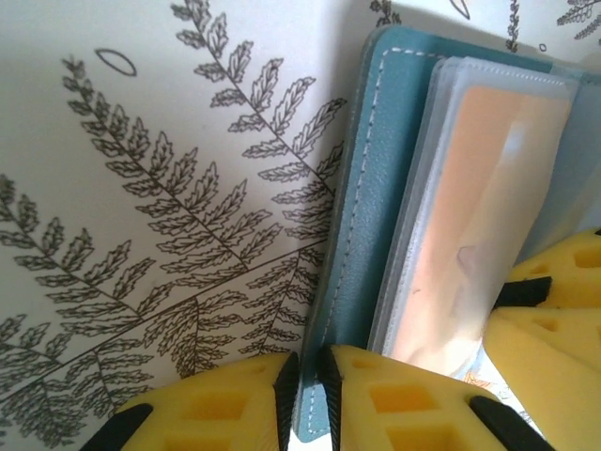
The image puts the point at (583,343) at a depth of 81 millimetres.
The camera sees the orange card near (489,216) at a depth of 88 millimetres.
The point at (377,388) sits 68 millimetres from the camera.
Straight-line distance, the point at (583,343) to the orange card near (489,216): 34 millimetres.
